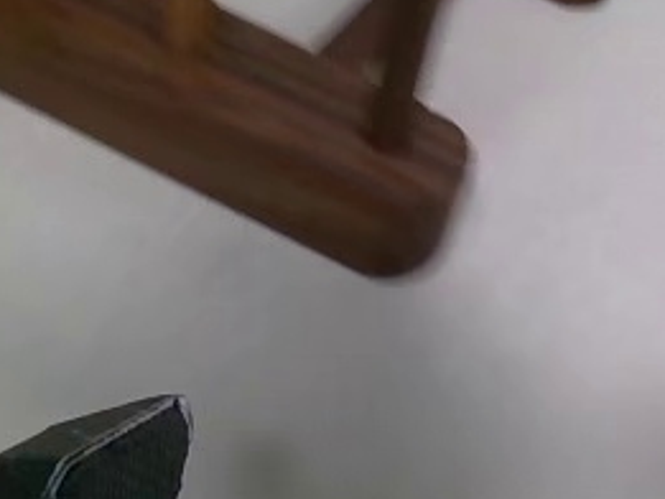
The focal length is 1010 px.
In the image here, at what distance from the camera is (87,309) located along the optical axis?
0.152 metres

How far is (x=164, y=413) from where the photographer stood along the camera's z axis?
96 millimetres

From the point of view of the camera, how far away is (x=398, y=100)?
15.5cm

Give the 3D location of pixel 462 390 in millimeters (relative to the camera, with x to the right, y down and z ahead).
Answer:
(20, 21, 150)

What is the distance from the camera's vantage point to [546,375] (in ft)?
0.505

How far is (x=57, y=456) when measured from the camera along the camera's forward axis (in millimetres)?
77

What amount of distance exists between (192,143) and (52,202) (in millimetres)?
24

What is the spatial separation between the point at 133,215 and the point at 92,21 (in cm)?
3.2

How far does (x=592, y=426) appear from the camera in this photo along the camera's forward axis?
147 mm

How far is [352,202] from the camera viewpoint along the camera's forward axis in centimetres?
16.0

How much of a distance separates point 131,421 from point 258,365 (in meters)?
0.060

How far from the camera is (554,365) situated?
155mm

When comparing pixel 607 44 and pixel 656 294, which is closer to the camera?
pixel 656 294

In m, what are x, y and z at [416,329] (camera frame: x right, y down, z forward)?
(0.013, 0.013, 0.158)

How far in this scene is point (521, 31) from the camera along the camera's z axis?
8.70 inches

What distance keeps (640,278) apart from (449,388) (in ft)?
0.144

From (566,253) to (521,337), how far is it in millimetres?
22

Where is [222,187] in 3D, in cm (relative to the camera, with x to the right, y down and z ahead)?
(-1.7, -1.0, 17.0)

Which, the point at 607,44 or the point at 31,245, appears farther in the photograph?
the point at 607,44
